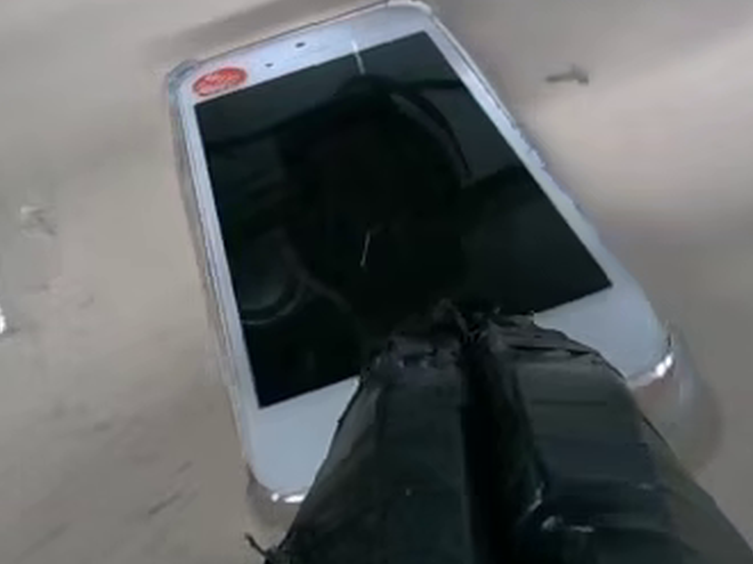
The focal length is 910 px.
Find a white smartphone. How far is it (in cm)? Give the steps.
Position in the image: (370, 190)
Endpoints: (211, 285), (577, 206)
Size in pixels = √((577 - 211)² + (285 - 206)²) = 374 px
True size ≈ 5.8 cm
Distance from the camera = focal length × true size / size in pixels = 910 × 5.8 / 374 = 14.1 cm
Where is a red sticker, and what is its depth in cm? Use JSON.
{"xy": [222, 81], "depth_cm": 18.0}
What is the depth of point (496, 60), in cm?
17.6
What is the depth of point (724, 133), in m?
0.149
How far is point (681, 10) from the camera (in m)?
0.175
